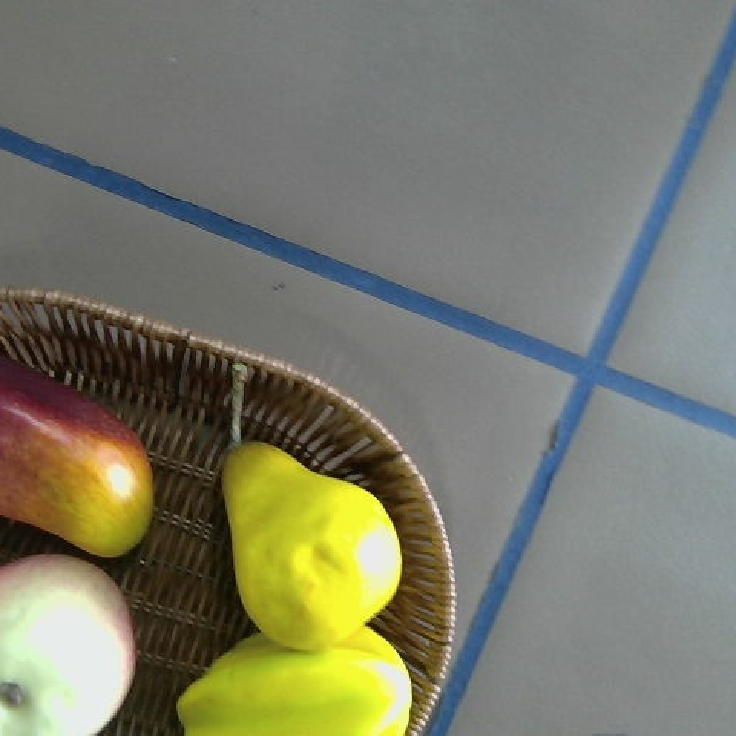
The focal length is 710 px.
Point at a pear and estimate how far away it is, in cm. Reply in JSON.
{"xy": [316, 543], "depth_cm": 27.0}
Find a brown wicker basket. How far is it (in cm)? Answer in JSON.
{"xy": [160, 374], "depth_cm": 32.6}
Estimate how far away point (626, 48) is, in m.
0.344
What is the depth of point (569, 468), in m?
0.352
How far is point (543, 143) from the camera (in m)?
0.346
